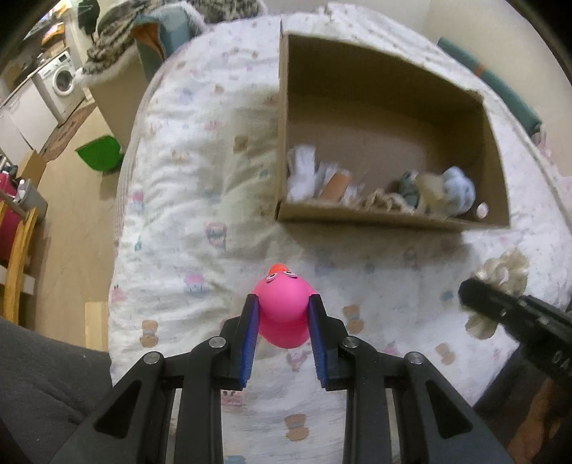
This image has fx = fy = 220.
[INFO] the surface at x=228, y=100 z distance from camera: 29 centimetres
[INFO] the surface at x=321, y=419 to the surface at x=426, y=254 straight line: 21 centimetres
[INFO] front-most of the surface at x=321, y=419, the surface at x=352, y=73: the surface at x=321, y=419
